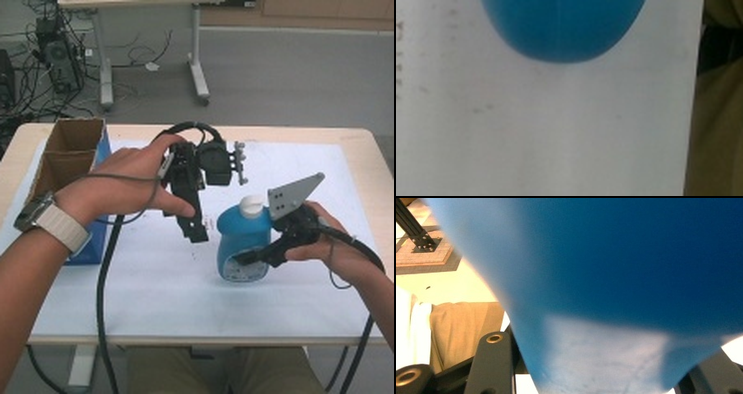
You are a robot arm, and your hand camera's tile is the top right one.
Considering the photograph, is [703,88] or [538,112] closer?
[538,112]

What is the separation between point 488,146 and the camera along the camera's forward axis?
310mm

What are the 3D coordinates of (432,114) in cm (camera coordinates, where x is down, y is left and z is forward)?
(1.3, 10.7, 30.7)

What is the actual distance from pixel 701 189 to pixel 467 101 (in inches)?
10.13

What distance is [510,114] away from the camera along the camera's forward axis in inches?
12.18

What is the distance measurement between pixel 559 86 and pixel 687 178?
196 mm

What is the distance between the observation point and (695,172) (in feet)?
1.383

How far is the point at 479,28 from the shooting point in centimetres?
30.4

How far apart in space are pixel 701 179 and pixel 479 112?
241 mm

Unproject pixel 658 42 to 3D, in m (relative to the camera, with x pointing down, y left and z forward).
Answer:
(-0.041, -0.064, 0.311)

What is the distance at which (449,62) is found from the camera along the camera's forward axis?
304mm

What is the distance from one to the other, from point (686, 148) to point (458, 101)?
0.178m

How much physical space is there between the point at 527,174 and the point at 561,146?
34mm

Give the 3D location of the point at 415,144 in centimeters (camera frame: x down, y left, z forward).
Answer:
(3.7, 12.2, 30.8)

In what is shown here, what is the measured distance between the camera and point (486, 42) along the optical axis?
0.305 metres

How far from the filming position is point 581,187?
0.316 meters

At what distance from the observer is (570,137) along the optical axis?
12.31 inches

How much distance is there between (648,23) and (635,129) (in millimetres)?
80

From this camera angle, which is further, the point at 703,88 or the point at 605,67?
the point at 703,88

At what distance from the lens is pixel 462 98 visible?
307mm

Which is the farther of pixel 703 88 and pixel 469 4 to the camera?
pixel 703 88
